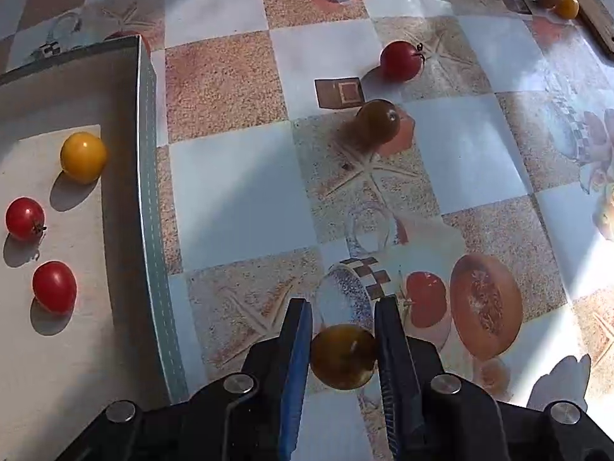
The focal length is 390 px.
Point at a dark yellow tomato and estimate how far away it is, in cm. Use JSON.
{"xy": [343, 358], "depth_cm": 11.2}
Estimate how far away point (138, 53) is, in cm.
15.7
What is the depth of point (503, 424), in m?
0.069
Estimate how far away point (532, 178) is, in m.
0.209
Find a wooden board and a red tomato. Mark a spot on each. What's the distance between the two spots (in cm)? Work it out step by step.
Wooden board: at (596, 20), depth ≈ 26.2 cm
Red tomato: at (401, 61), depth ≈ 19.8 cm
Gap in the image plane ≈ 21.1 cm
Depth gap = 26.2 - 19.8 = 6.4 cm
Total distance = √(gap in the image plane² + depth gap²) = √(21.1² + 6.4²) = 22.0 cm
